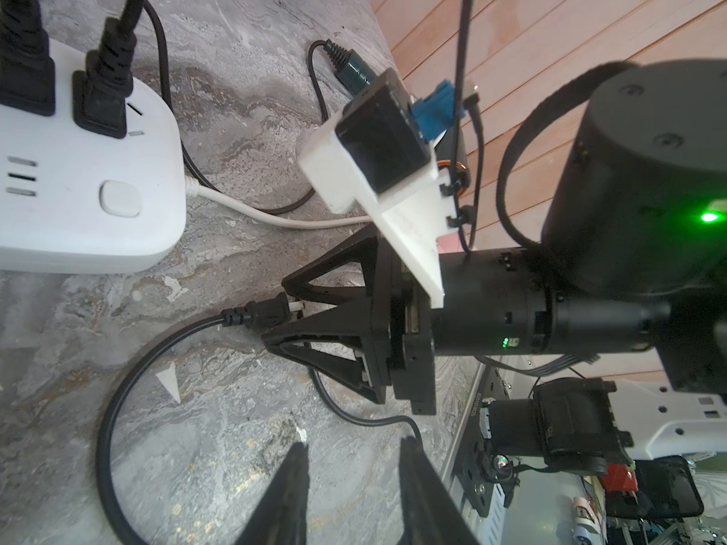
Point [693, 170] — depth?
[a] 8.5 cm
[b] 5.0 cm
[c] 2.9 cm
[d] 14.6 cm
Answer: [a] 8.5 cm
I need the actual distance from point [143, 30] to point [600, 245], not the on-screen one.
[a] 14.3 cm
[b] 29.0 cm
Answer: [b] 29.0 cm
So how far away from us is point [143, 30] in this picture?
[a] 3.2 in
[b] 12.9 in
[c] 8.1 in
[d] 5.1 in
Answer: [c] 8.1 in
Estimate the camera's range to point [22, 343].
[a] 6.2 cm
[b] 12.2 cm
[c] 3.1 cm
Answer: [b] 12.2 cm
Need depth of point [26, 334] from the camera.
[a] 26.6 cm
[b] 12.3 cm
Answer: [b] 12.3 cm
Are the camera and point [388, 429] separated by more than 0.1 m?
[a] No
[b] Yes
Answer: [b] Yes
